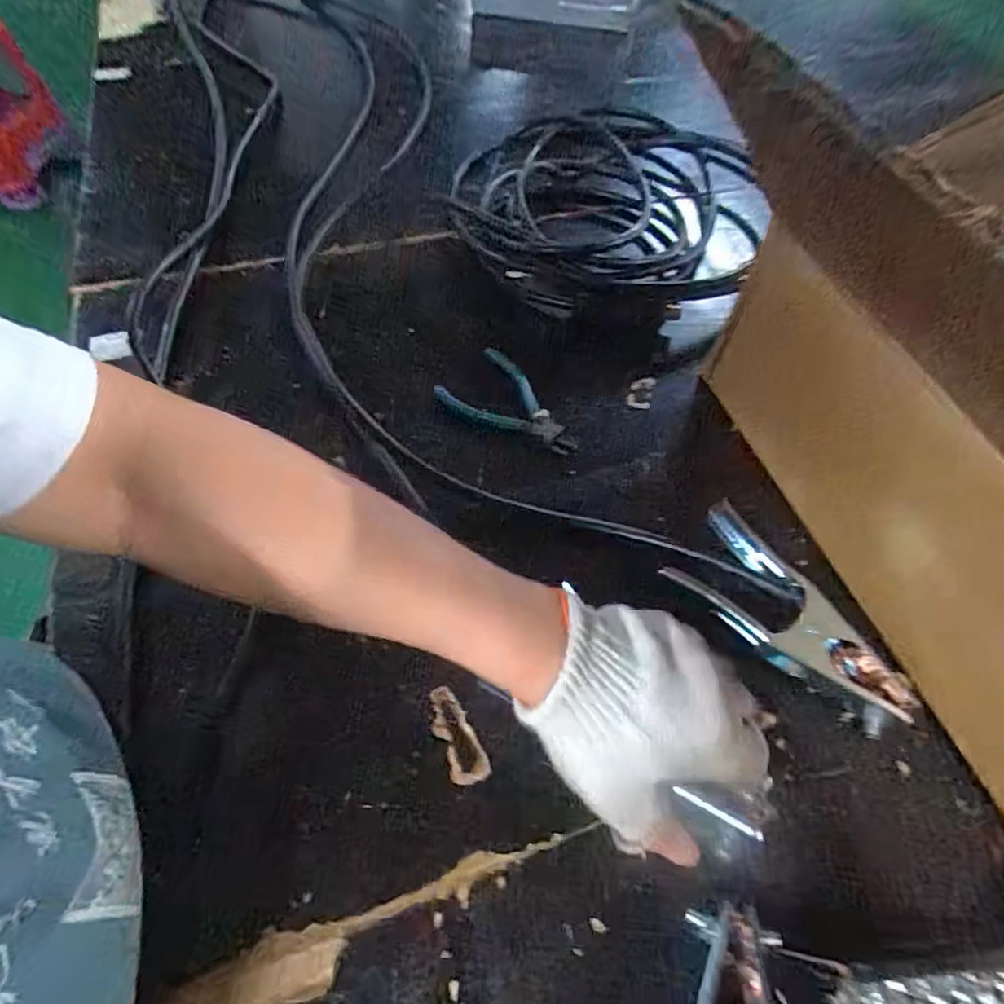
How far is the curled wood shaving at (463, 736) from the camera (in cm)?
34.4
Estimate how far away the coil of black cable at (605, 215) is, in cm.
57.6
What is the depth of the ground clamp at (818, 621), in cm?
36.8
